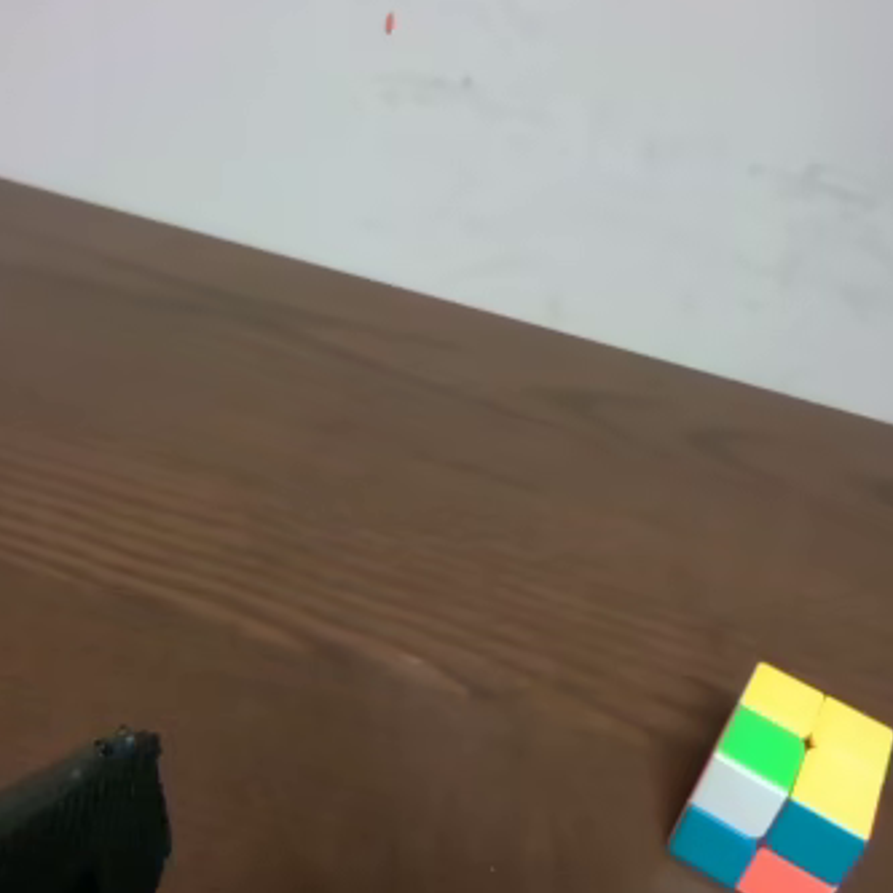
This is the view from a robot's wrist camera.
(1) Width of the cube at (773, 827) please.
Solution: The cube at (773, 827): about 4.9 cm.
